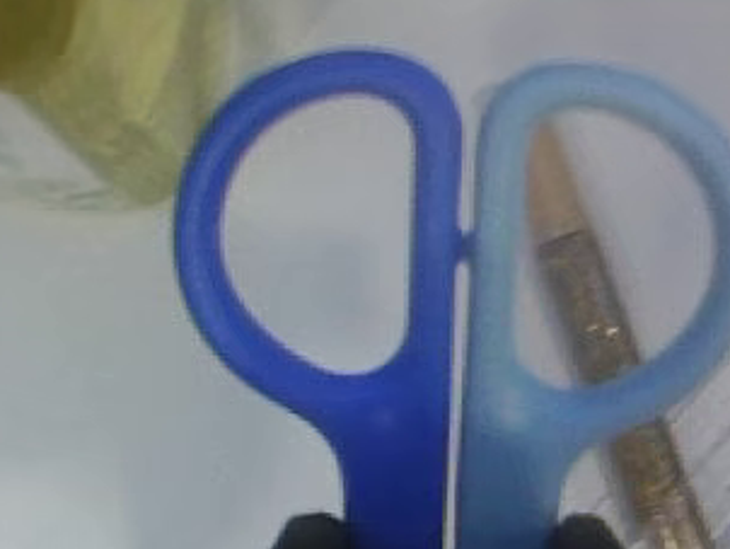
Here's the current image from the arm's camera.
What's the spatial distance between the spot at pixel (576,136) and the spot at pixel (716,139), in metres? Number only.
0.030

Please compute the straight-line distance between the spot at pixel (226,463) and the spot at pixel (709,110). I need it in metres. Number only.
0.131

Report the point-to-point distance between the spot at pixel (385,388) and the spot at pixel (267,504). I need it in metres. Number only.
0.152

From where this photo was taken, how far away is the spot at pixel (576,136), in metres? Number only.
0.260

Tell me which of the spot at pixel (385,388) and the spot at pixel (716,139) is more distant from the lens.
spot at pixel (716,139)

